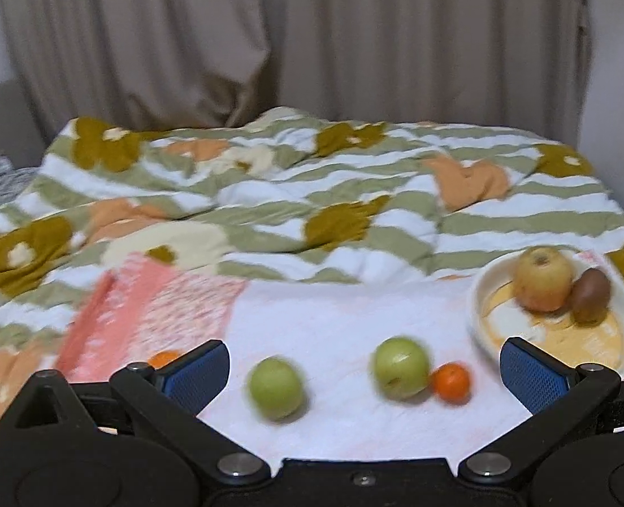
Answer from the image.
[request] I wonder if the point at 138,53 is further away from the camera than the point at 66,219. (yes/no)
[reply] yes
[request] What's the depth of the point at 420,193 in this frame? (in cm)
[reply] 89.8
[request] Judge whether the point at 72,220 lies more than 200 cm away from the camera. (yes/no)
[reply] no
[request] what is the distance from camera to the point at 277,129 minus the distance to the point at 207,363
(in cm)
[reply] 117.4
[request] Report the depth value at the point at 521,82. (in cm)
[reply] 133.0
